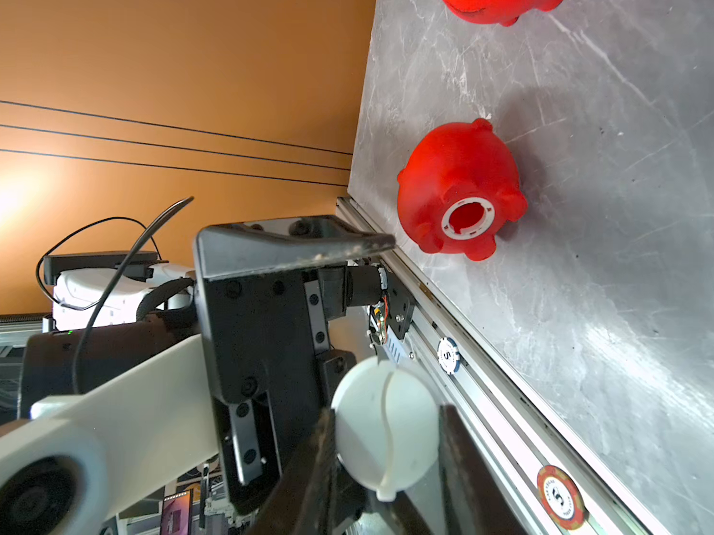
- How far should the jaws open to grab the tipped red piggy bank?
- 4.2 inches.
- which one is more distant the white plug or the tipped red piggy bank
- The tipped red piggy bank.
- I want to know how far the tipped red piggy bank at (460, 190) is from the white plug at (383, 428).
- 7.3 inches.
